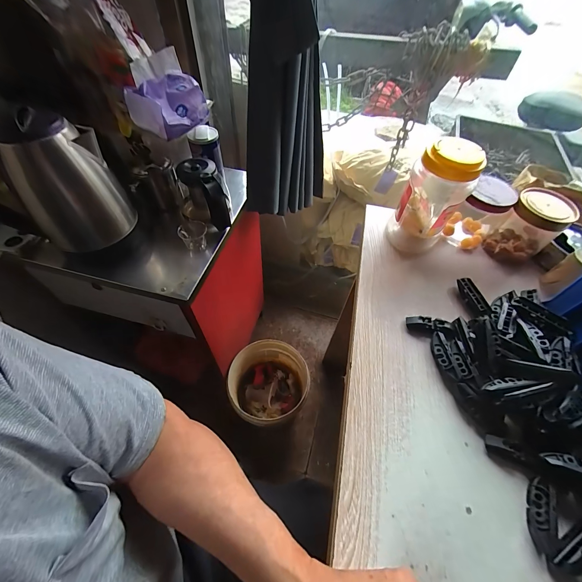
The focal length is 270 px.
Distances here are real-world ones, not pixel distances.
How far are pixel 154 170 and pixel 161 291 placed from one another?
25.5cm

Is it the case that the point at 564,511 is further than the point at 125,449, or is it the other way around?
the point at 564,511

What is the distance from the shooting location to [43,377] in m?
0.208

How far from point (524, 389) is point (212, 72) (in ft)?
2.884

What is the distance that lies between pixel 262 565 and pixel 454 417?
0.270 metres

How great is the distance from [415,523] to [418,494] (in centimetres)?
2.6

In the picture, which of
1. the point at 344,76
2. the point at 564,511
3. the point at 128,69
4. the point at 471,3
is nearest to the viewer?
the point at 564,511

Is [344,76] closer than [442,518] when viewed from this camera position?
No

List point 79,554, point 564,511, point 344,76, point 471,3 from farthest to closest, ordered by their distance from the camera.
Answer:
1. point 471,3
2. point 344,76
3. point 564,511
4. point 79,554

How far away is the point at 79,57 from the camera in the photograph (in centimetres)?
46.3

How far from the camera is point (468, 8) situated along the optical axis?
3.490 feet

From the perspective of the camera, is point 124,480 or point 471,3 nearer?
point 124,480

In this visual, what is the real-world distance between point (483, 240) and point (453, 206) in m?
0.146

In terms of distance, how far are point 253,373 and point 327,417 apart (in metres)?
0.323

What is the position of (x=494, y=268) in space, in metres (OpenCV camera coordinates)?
(0.374, -0.040, 0.504)

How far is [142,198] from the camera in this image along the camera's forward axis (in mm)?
586

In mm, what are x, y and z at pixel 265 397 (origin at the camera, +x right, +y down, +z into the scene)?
(-91, 383, 980)

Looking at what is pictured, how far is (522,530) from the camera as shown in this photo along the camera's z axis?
282 mm

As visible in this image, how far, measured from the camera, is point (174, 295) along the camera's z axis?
490 mm

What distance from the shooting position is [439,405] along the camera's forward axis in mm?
353

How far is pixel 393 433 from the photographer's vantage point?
332 mm

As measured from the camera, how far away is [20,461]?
0.581 feet

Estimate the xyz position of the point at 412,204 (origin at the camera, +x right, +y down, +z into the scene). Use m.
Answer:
(0.203, -0.145, 0.458)
